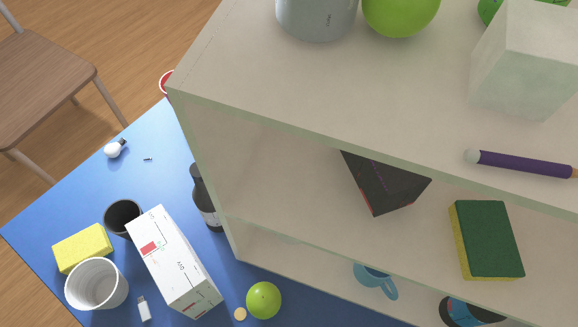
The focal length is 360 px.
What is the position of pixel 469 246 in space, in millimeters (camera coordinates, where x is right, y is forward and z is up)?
(229, 460, -105)

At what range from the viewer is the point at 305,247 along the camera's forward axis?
746 millimetres

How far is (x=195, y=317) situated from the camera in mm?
670

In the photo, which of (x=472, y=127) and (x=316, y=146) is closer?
(x=472, y=127)

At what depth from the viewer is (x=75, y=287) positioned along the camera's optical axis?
649 mm

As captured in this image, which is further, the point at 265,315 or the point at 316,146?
the point at 265,315

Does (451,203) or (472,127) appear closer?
(472,127)

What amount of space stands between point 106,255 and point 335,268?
0.465 meters

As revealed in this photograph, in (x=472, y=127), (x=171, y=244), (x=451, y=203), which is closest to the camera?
(x=472, y=127)

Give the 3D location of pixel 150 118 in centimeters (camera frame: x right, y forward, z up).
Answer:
(-34.5, 90.8, 11.1)

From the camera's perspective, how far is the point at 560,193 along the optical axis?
244mm

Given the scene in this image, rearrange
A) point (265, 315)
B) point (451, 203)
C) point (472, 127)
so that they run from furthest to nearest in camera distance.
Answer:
point (265, 315), point (451, 203), point (472, 127)

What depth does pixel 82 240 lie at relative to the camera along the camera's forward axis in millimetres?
719

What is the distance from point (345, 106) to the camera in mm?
275

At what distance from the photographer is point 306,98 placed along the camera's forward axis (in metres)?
0.278

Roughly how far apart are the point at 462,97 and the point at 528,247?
0.326 metres

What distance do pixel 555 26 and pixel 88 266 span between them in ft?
2.427

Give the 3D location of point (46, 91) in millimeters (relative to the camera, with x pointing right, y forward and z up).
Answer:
(-865, 1299, 257)

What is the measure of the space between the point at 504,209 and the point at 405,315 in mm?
310

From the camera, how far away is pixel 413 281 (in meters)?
0.471

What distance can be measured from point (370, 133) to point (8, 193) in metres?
1.868

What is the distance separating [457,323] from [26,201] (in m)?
1.723

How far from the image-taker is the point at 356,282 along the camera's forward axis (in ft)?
2.345
